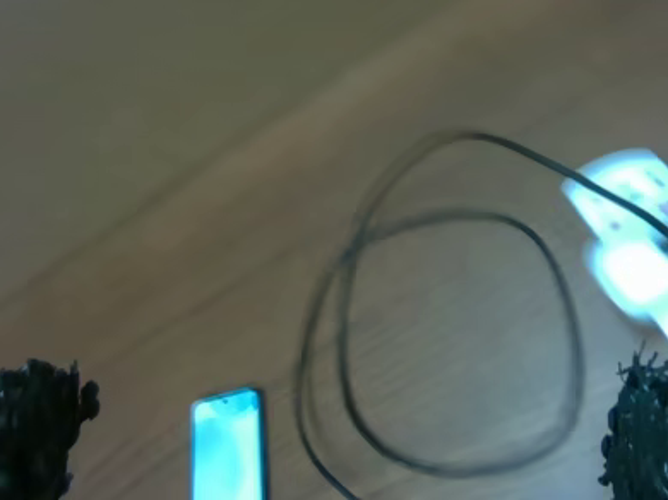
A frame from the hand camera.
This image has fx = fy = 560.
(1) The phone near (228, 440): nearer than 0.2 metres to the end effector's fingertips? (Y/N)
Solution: N
